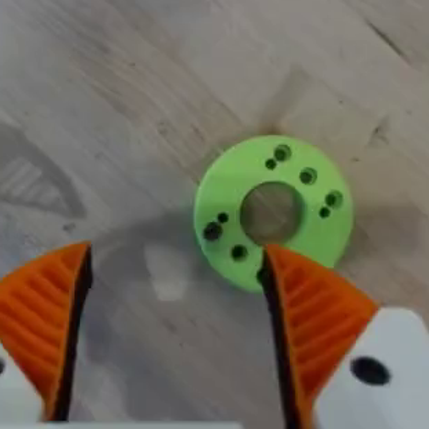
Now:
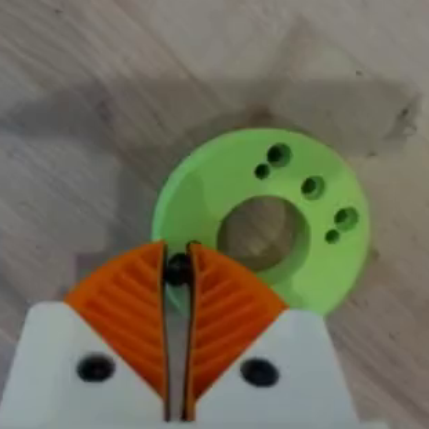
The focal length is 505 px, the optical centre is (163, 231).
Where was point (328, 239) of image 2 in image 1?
[322, 214]
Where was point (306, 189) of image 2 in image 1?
[304, 177]
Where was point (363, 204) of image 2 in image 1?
[346, 189]
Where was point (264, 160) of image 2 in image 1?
[271, 156]
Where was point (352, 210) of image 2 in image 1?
[338, 193]
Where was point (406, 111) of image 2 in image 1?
[378, 128]
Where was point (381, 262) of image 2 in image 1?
[368, 242]
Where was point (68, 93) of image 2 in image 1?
[137, 116]
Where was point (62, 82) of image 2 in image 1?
[134, 109]
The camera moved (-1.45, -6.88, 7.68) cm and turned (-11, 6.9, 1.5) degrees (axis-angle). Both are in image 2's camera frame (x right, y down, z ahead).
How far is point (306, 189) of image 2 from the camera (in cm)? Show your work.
Match in image 1: (304, 177)
Lens distortion: small
Corrected for the turn = (304, 177) rotated by (11, -6.9, -1.5) degrees = (242, 75)
Disparity in y = 75 - 189 = -114 px
Pixels from centre = 75 - 231 = -156 px
Depth = (focal length * move down - pixels from centre * move ahead) / disparity = (505 * (-6.88) - (-156) * 7.68) / (-114) = (-3474.4 - (-1198.08)) / (-114) = -2276.32 / (-114) = 20.0 cm
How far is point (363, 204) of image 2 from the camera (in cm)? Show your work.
Match in image 1: (346, 189)
Lens distortion: small
Corrected for the turn = (346, 189) rotated by (11, -6.9, -1.5) degrees = (282, 88)
Disparity in y = 88 - 204 = -116 px
Pixels from centre = 88 - 231 = -143 px
Depth = (focal length * move down - pixels from centre * move ahead) / disparity = (505 * (-6.88) - (-143) * 7.68) / (-116) = (-3474.4 - (-1098.24)) / (-116) = -2376.16 / (-116) = 20.5 cm
